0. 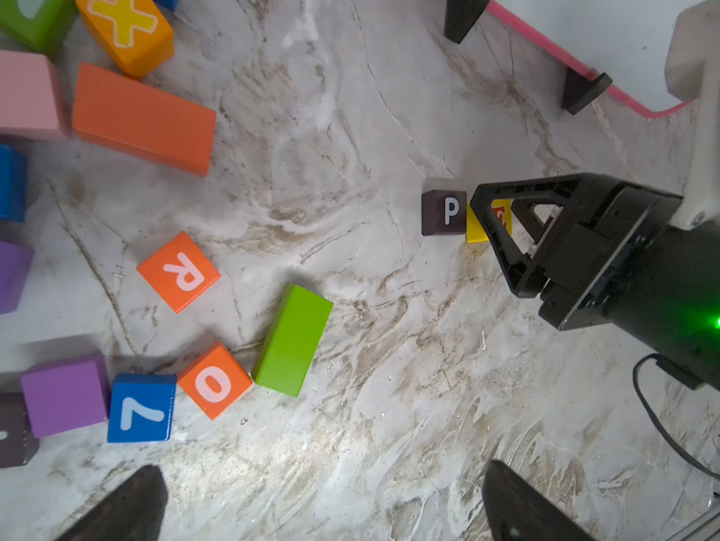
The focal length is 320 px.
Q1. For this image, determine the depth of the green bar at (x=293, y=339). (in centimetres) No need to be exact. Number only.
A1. 19

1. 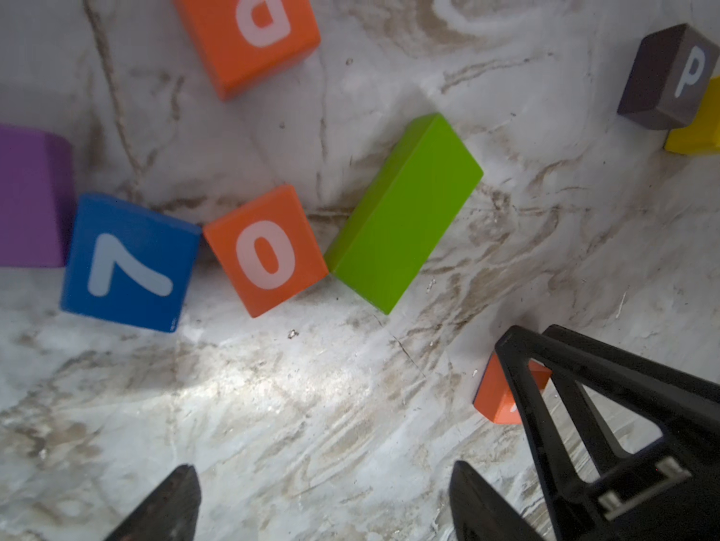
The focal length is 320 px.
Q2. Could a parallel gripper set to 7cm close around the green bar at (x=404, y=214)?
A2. yes

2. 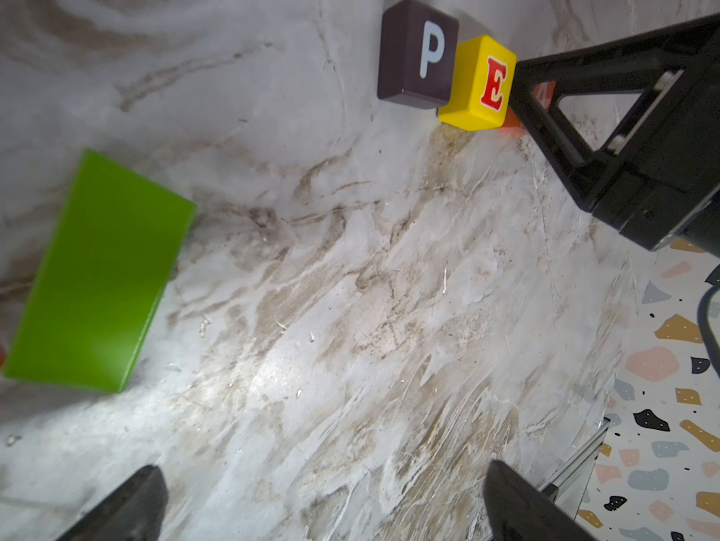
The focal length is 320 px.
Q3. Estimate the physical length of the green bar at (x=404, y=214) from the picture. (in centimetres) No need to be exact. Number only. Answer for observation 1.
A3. 6

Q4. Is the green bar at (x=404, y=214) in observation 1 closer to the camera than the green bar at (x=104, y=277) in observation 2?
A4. no

